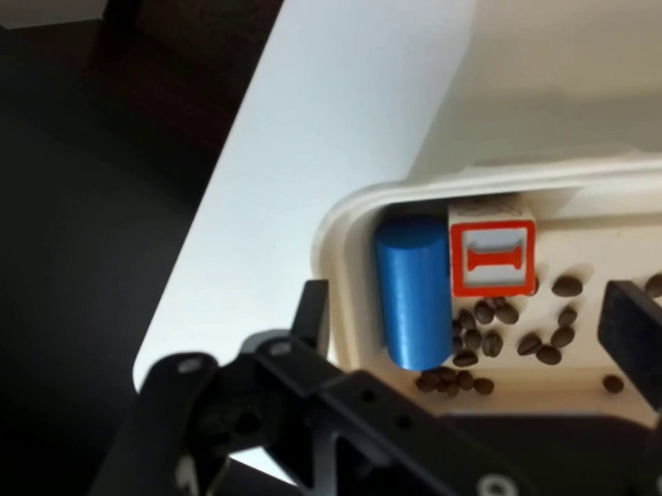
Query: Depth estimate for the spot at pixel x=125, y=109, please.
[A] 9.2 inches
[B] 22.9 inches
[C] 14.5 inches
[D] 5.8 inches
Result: [B] 22.9 inches
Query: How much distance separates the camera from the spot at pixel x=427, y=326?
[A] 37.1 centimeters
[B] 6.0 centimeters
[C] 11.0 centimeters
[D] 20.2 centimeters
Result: [D] 20.2 centimeters
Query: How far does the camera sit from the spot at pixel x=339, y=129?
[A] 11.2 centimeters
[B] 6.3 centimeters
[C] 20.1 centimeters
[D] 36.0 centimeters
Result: [C] 20.1 centimeters
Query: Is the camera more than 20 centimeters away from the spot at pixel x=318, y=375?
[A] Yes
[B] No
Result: [B] No
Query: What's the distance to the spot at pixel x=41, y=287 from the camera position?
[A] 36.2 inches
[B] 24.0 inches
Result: [B] 24.0 inches
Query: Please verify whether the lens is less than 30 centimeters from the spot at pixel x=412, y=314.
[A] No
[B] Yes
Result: [B] Yes
